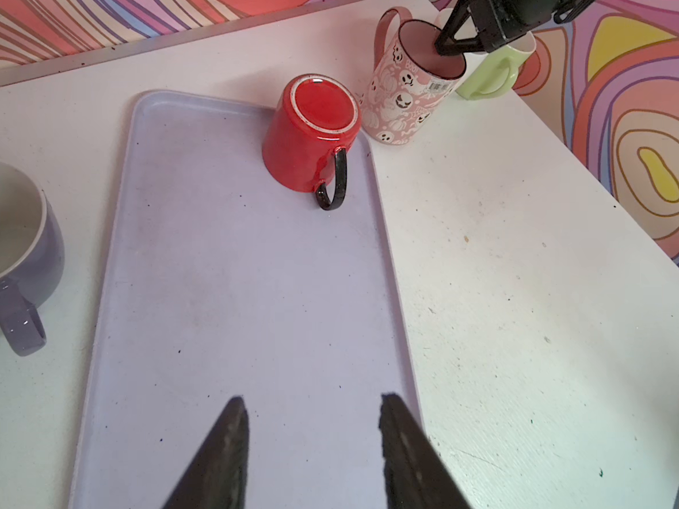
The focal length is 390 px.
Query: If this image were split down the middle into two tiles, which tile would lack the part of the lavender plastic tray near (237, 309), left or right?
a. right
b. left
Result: a.
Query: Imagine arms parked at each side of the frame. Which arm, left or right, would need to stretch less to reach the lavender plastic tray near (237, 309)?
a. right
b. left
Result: b.
